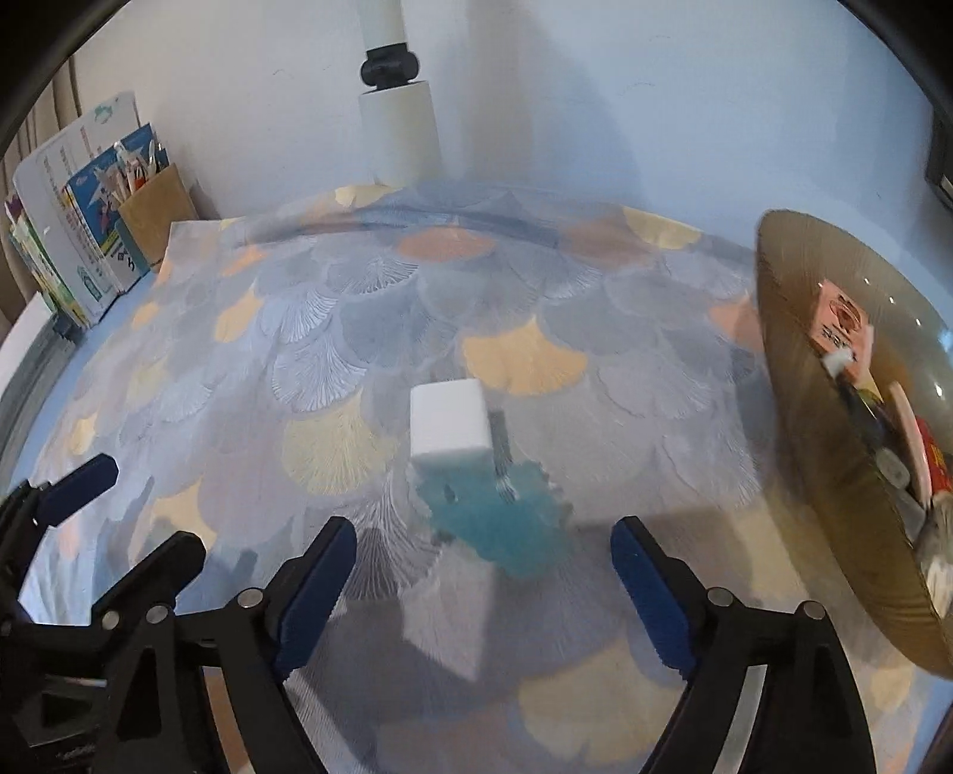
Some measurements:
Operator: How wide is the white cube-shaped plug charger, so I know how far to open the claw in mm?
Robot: 26 millimeters
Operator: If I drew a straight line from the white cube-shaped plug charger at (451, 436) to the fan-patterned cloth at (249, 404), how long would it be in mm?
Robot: 118 millimeters
